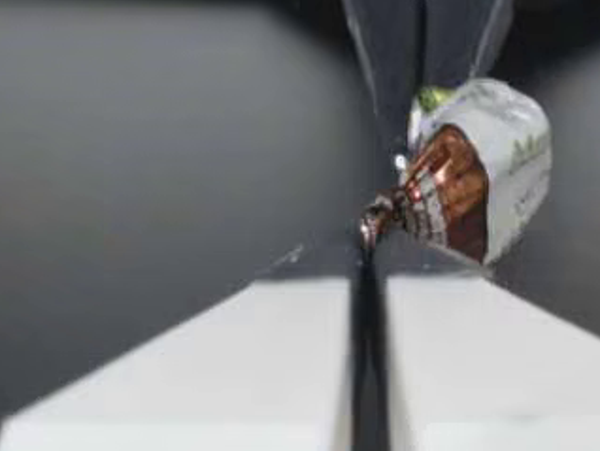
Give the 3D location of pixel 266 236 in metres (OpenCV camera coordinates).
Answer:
(-0.012, 0.004, 0.453)

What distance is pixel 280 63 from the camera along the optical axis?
549 mm

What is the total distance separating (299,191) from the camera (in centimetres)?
47.4

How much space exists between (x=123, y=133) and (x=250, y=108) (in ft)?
0.18

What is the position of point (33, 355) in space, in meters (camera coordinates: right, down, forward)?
(-0.089, 0.043, 0.410)

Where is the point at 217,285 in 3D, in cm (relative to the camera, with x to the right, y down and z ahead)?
(-2.9, 2.2, 43.3)

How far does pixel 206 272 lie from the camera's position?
0.44 m

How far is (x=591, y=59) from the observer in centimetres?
54.5

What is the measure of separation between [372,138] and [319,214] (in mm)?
54

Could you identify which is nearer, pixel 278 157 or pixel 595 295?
pixel 595 295

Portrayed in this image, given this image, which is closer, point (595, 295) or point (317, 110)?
point (595, 295)

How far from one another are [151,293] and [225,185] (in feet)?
0.22

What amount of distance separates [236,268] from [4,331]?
83 millimetres

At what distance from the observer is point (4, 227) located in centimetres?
46.3

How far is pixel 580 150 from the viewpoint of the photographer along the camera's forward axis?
1.608ft

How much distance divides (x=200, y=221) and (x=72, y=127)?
0.09 m

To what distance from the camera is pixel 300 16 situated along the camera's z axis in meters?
0.58

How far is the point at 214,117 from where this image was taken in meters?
0.52

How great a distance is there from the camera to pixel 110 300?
429 mm

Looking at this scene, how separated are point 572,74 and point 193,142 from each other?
173mm
